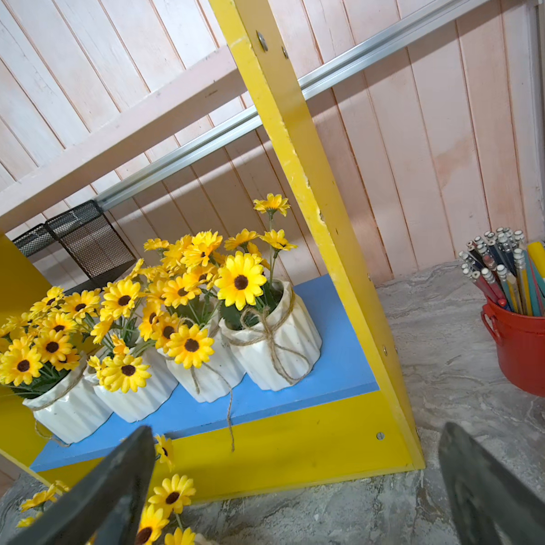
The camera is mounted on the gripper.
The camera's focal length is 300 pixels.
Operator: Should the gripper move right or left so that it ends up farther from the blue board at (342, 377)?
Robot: left
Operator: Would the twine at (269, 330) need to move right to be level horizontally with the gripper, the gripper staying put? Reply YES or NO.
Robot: YES
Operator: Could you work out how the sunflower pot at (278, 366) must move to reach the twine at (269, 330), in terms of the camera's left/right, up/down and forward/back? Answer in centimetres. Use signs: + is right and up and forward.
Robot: -0.8, 3.6, -1.3
